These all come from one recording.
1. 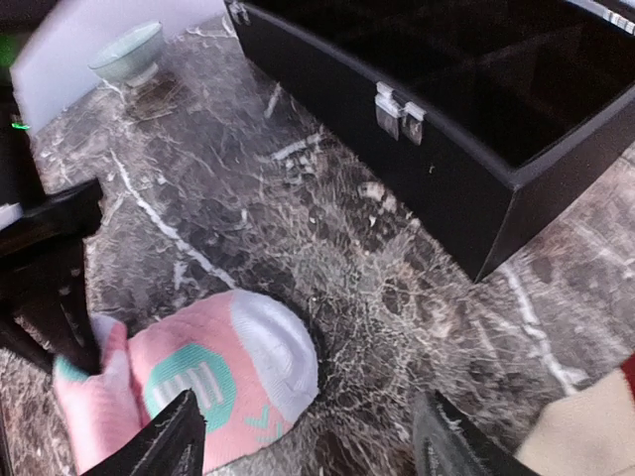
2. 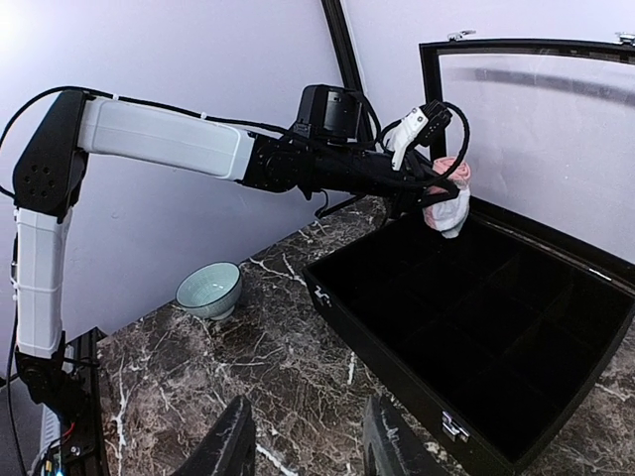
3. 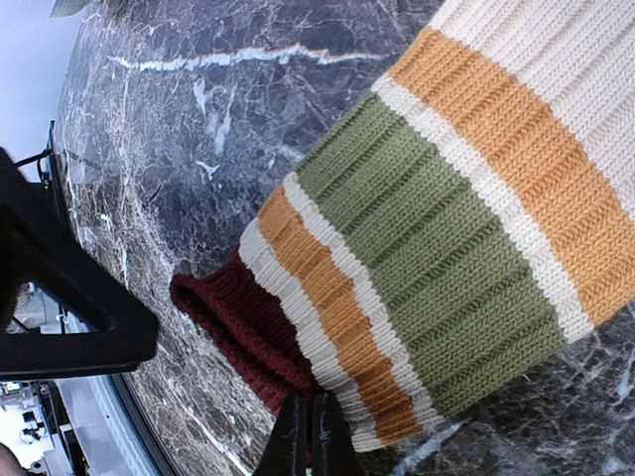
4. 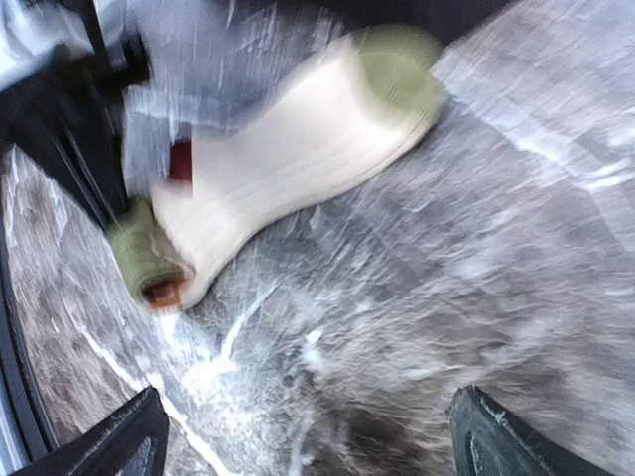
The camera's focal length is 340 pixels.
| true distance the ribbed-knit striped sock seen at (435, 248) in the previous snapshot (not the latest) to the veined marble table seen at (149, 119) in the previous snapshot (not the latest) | 0.168 metres |
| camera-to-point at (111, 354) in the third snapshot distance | 0.082 metres |
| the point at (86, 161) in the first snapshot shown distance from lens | 0.314 metres |
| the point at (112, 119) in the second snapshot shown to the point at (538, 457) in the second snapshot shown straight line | 0.515 metres |
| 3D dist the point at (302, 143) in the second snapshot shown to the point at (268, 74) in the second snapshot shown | 0.355 metres |
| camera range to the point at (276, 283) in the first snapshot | 0.186 metres |
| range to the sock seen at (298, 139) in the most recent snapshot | 0.189 metres |
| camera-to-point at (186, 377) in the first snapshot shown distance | 0.147 metres |
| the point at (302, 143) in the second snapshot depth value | 0.363 metres |
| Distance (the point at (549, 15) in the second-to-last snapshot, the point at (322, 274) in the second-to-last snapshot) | 0.081 metres |
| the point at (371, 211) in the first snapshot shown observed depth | 0.197 metres |
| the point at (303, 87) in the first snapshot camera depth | 0.242 metres |
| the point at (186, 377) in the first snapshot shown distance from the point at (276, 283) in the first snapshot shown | 0.070 metres |
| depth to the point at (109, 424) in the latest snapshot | 0.067 metres |
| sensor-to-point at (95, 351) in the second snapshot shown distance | 0.521 metres |
